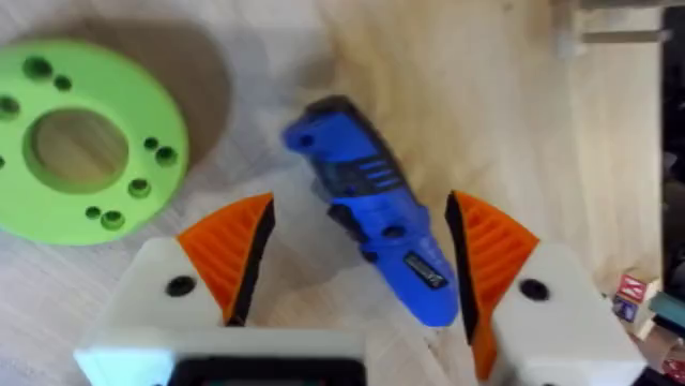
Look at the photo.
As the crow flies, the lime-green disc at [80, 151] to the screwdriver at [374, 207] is 6.0 in.
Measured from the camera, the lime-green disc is 7.3 in away.
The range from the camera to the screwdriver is 9.1 in.
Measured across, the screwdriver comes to 1.8 in.
